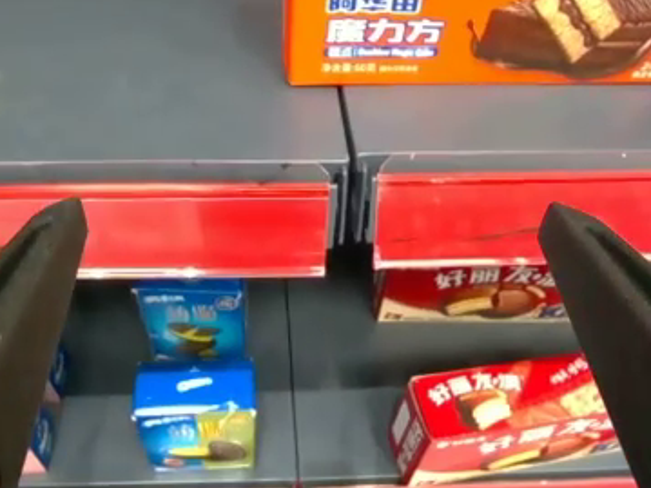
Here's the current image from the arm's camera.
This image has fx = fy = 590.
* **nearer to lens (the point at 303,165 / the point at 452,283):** The point at 303,165.
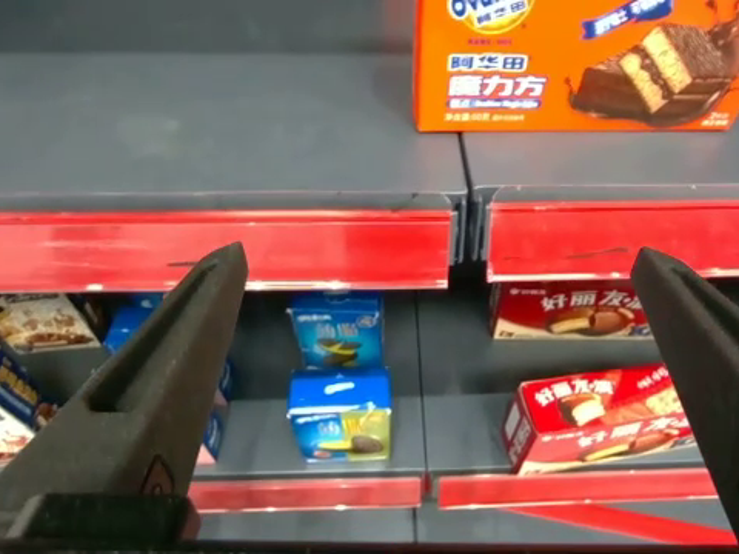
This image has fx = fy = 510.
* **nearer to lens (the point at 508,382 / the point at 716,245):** The point at 716,245.
